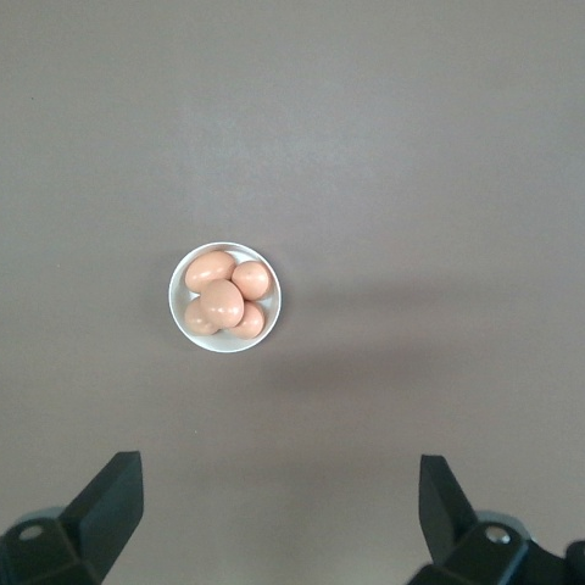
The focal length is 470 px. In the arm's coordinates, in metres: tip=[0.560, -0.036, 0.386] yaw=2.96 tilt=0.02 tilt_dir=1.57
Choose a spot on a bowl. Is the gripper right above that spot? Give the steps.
Bowl: pixel (223, 341)
Where the gripper would land: (303, 299)
Gap right in the image: about -0.087 m
Gap up in the image: about -0.039 m
Image right, in the arm's axes = (cos(yaw), sin(yaw)) = (cos(2.96), sin(2.96)) = (-0.984, 0.181)
Image up, in the arm's axes = (-sin(yaw), cos(yaw)) = (-0.181, -0.984)
Move = gap right * image right + gap up * image up = -0.087 * (-0.984, 0.181) + (-0.039) * (-0.181, -0.984) = (0.093, 0.023) m
Goal = tip + move = (0.560, -0.036) + (0.093, 0.023) = (0.653, -0.013) m
Length of the move = sqrt(0.093^2 + 0.023^2) = 0.096 m
Lined up (within 0.02 m)? 0.096 >= 0.02, so no
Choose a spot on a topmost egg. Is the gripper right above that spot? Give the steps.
Topmost egg: pixel (210, 267)
Where the gripper would land: (303, 299)
Gap right in the image: about -0.098 m
Gap up in the image: about 0.042 m
Image right, in the arm's axes = (cos(yaw), sin(yaw)) = (cos(2.96), sin(2.96)) = (-0.984, 0.181)
Image up, in the arm's axes = (-sin(yaw), cos(yaw)) = (-0.181, -0.984)
Move = gap right * image right + gap up * image up = -0.098 * (-0.984, 0.181) + 0.042 * (-0.181, -0.984) = (0.089, -0.059) m
Goal = tip + move = (0.560, -0.036) + (0.089, -0.059) = (0.649, -0.095) m
Length of the move = sqrt(0.089^2 + (-0.059)^2) = 0.107 m
Lined up (within 0.02 m)? 0.107 >= 0.02, so no
